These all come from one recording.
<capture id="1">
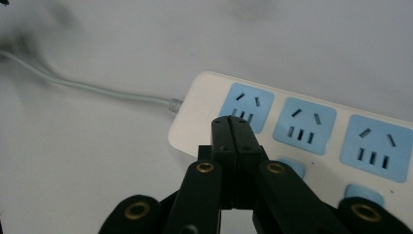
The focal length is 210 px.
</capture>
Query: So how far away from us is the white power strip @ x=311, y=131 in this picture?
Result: 5.5 inches
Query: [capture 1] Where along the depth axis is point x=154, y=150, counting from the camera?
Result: 7.7 inches
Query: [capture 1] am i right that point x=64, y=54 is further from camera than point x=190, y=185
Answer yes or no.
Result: yes
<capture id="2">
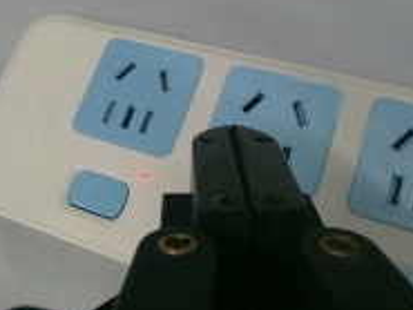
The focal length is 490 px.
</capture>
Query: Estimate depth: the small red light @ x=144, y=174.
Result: 5.5 inches
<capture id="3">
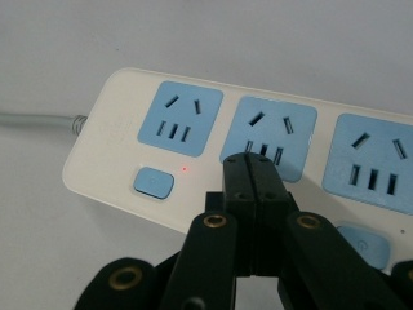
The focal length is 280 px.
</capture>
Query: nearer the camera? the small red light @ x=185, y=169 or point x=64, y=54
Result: the small red light @ x=185, y=169
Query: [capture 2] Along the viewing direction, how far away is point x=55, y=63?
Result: 6.2 inches
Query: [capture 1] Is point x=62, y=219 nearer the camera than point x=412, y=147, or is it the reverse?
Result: point x=412, y=147
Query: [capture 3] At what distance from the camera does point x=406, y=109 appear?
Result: 5.2 inches
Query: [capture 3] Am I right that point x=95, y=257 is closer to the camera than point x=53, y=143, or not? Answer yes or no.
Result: yes
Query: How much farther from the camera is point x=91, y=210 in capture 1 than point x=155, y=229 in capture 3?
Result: 1.8 inches
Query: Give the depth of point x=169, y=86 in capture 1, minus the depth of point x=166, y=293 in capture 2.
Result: 6.2 inches
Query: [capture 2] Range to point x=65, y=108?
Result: 5.9 inches
